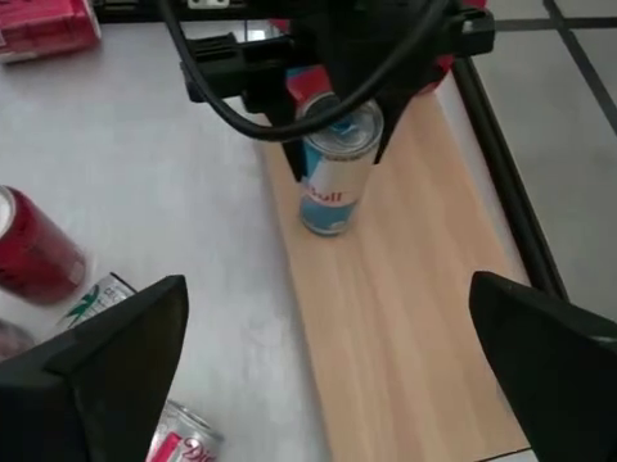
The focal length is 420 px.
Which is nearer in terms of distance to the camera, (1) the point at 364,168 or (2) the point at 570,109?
(1) the point at 364,168

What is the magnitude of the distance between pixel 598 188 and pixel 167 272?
1.654 m

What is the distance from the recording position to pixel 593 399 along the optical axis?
0.242ft

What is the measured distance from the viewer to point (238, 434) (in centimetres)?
34.6

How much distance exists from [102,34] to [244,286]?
362mm

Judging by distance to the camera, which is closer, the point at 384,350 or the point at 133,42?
the point at 384,350

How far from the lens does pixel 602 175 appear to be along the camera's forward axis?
1.561m

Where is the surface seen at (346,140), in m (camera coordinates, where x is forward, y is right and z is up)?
(0.264, 0.024, 0.057)

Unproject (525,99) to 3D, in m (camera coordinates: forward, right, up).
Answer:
(1.669, 0.850, 0.518)

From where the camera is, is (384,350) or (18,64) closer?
(384,350)

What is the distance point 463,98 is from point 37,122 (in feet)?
1.613

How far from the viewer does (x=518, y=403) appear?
9.3 centimetres

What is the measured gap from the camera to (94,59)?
0.475 m

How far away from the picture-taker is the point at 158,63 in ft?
1.590

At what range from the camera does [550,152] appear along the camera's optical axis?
1.578 m

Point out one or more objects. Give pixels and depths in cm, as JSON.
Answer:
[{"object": "light wooden shelf", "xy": [419, 295], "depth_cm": 36.5}]

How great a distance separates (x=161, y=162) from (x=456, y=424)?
367 mm

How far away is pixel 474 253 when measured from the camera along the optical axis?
38.8cm
